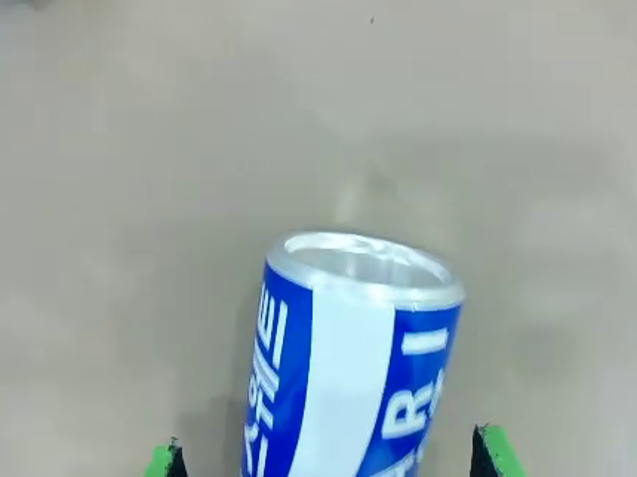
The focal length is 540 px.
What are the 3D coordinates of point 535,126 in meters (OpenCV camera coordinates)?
(0.065, -0.035, 0.150)

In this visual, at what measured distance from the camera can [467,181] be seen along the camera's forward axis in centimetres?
15.5

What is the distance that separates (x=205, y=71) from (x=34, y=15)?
7.0cm

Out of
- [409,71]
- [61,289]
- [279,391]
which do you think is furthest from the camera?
[61,289]

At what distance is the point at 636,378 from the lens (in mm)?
160

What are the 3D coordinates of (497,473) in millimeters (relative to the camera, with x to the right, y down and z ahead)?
(41, 53, 109)

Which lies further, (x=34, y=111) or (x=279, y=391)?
(x=34, y=111)

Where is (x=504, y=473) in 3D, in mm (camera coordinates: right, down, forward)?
(42, 53, 107)

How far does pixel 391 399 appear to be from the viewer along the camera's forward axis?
11.6 centimetres

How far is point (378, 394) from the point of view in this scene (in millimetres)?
115

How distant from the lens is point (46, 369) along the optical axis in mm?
182

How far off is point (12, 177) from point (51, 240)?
0.091 feet

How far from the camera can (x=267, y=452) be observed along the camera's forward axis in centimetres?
12.7

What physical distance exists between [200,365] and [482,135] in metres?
0.117

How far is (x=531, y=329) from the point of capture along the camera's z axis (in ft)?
0.529

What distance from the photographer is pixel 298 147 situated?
15.8 cm

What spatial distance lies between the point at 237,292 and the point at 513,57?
0.112 metres

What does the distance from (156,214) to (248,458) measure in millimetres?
81

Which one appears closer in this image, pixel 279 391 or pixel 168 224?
pixel 279 391

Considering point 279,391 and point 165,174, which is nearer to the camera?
point 279,391

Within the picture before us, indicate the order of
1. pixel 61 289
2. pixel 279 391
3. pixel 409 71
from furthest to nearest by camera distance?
1. pixel 61 289
2. pixel 409 71
3. pixel 279 391

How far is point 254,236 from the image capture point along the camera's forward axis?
165 mm

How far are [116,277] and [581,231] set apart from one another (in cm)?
15.3
